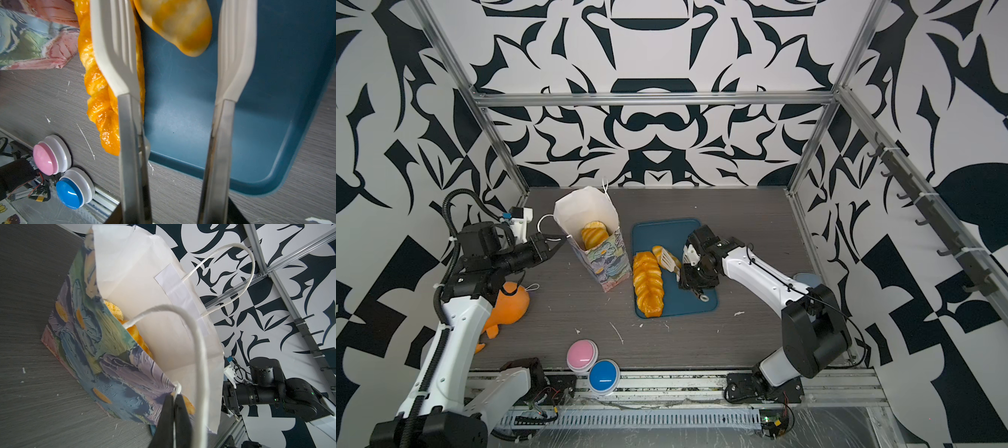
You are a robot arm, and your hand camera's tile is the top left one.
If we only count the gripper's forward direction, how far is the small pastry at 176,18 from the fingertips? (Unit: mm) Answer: 72 millimeters
